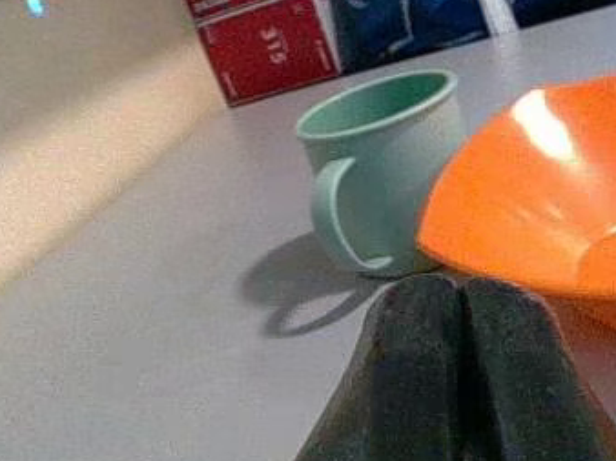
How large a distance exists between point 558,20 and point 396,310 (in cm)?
71.2

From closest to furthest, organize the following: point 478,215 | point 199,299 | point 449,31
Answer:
point 478,215, point 199,299, point 449,31

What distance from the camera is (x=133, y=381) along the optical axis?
37.1 centimetres

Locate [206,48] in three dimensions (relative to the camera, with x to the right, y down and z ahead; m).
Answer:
(-0.119, -0.218, 0.910)

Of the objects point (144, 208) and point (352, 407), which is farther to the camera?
point (144, 208)

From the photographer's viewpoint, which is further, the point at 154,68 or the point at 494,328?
the point at 154,68

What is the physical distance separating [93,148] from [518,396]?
68.8cm

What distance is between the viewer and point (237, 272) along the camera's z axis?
1.454 feet

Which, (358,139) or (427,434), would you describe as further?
(358,139)

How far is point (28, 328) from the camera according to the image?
0.485 metres

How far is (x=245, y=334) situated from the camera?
37.1 cm

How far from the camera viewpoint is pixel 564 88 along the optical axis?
1.119 ft

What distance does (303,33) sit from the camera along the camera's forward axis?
0.865m

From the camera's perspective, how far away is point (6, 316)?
525 mm

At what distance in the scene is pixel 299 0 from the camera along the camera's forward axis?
851mm

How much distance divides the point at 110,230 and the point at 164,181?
10.0 centimetres

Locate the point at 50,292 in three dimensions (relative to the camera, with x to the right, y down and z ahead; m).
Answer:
(-0.178, 0.044, 0.536)

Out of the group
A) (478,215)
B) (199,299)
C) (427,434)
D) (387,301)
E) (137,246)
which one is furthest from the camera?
(137,246)

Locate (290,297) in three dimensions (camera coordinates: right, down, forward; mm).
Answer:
(-8, 35, 387)

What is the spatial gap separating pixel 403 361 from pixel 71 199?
2.106 ft

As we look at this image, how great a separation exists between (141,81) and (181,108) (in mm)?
62

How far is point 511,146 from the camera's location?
33.1 cm

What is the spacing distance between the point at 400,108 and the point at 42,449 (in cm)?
23.8
